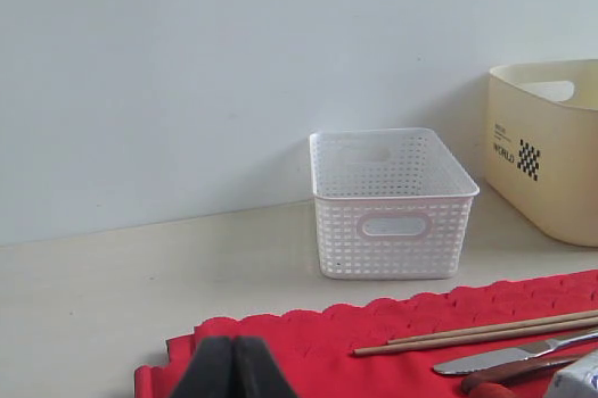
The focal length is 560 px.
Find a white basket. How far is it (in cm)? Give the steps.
Position in the image: (417, 199)
Edge pixels: (315, 209), (471, 200)
Size in the image = √((471 - 315)² + (209 - 200)²) = 156 px
Real size ≈ 13.6 cm
Depth = focal length × real size / size in the image = 560 × 13.6 / 156 = 48.8 cm
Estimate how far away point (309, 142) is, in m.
0.693
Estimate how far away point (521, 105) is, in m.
0.686
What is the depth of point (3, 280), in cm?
61.6
